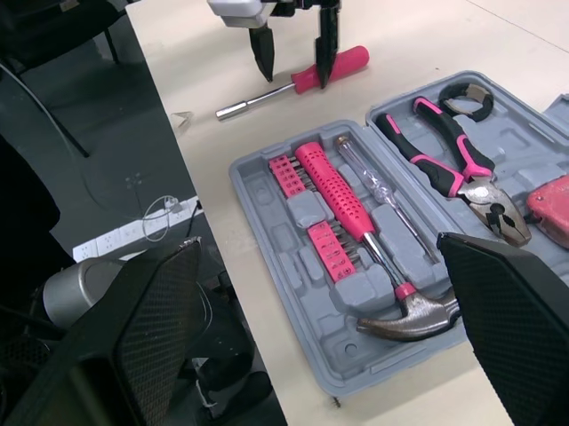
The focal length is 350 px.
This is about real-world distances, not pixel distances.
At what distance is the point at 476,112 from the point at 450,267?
0.825 ft

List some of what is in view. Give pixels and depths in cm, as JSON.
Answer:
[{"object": "hammer", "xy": [404, 314], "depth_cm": 21.2}]

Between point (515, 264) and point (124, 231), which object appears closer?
point (515, 264)

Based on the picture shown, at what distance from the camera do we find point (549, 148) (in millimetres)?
268

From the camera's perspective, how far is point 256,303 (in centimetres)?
24.8

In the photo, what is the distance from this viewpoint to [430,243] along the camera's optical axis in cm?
23.6

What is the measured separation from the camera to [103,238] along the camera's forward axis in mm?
1244

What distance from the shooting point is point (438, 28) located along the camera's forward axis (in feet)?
1.316

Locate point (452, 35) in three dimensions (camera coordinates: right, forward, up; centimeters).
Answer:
(18.9, 39.1, 20.3)

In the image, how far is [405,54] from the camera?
1.251ft

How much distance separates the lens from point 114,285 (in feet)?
0.232

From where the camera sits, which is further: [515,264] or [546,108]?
[546,108]

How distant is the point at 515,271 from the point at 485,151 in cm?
23.6

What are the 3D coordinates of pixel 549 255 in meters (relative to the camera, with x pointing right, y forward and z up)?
(0.175, 0.228, -0.027)

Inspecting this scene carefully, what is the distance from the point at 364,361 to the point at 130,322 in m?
0.175

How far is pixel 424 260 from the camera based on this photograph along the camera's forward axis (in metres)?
0.230

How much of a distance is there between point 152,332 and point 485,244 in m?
0.078

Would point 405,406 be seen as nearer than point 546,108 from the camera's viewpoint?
Yes
